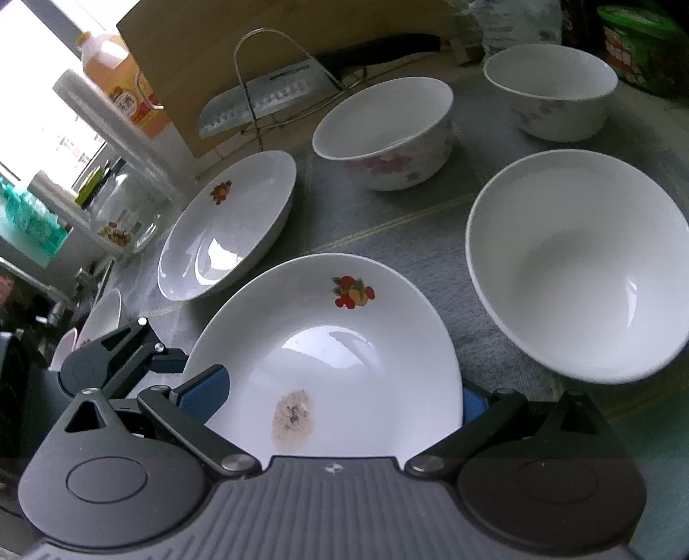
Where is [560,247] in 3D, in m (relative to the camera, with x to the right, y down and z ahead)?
(0.115, -0.023, 0.133)

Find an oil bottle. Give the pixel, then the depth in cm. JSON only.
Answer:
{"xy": [125, 94], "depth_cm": 33.7}

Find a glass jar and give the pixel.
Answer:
[125,211]

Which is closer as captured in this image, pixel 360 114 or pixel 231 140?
pixel 360 114

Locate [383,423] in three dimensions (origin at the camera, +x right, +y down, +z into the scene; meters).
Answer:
(0.022, 0.058, 0.135)

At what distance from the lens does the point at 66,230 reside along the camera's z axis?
57.6 centimetres

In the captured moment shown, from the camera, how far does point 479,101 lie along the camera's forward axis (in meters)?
0.24

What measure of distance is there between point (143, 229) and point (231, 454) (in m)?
0.50

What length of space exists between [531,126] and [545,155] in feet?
0.28

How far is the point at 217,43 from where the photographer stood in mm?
260

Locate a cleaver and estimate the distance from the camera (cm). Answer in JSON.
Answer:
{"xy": [275, 94], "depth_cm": 29.6}

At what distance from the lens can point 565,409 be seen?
6.9cm

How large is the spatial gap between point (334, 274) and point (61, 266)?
0.84 m

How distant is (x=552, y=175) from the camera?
0.12 meters

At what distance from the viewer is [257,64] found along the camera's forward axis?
275 mm

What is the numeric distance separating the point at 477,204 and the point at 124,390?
23.0 cm

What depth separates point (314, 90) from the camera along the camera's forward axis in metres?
0.29

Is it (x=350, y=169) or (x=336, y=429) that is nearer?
(x=336, y=429)

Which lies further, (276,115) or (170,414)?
(276,115)

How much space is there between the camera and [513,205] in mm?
128
